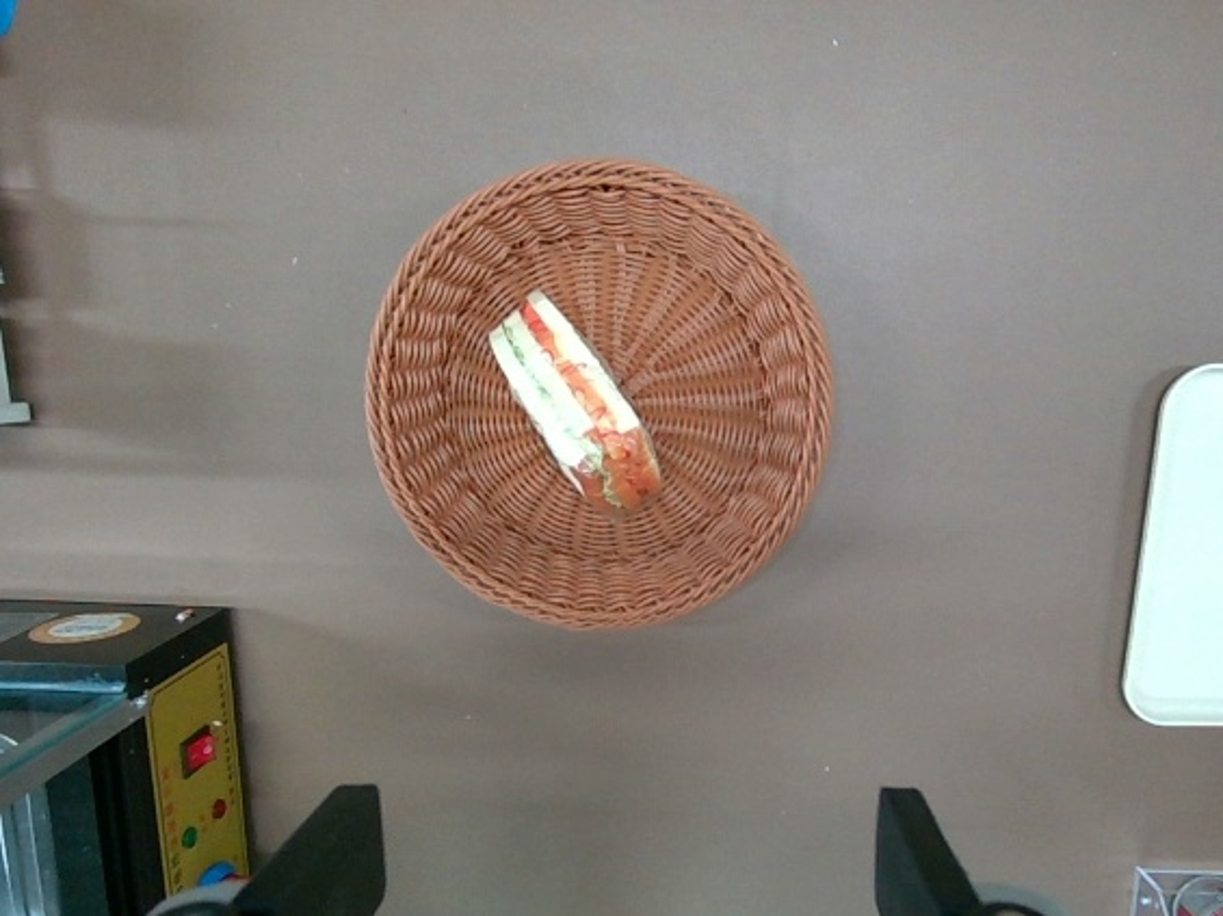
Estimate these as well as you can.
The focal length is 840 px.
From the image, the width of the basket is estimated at 29.1 cm.
